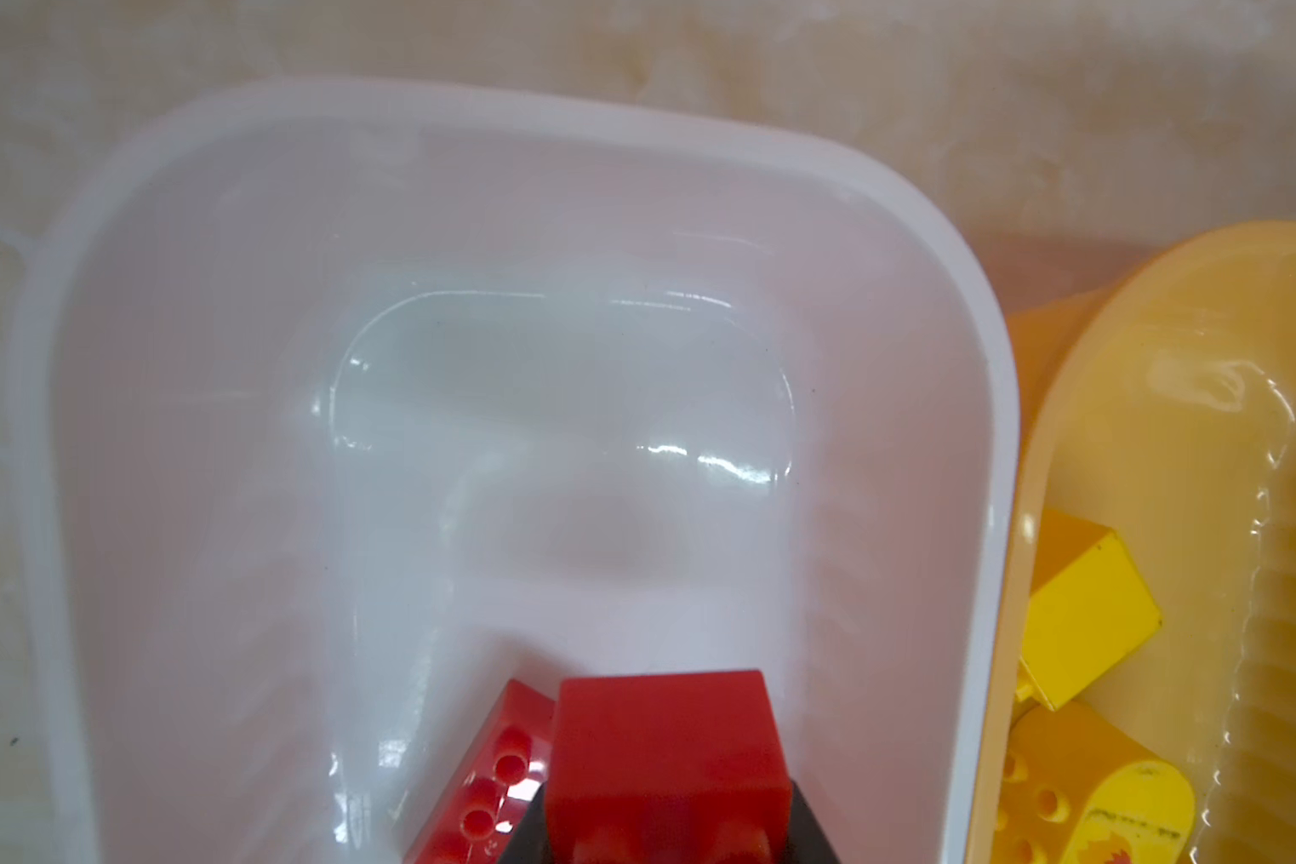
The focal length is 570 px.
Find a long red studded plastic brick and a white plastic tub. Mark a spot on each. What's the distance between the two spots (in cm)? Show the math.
Long red studded plastic brick: at (498, 778), depth: about 14.7 cm
White plastic tub: at (486, 385), depth: about 15.1 cm
Offset in the image plane: about 9.5 cm
Depth offset = 15.1 - 14.7 = 0.4 cm
Total distance = sqrt(offset in the image plane^2 + depth offset^2) = sqrt(9.5^2 + 0.4^2) = 9.5 cm
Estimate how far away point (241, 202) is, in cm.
9.2
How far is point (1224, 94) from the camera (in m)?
0.171
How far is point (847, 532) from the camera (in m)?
0.153
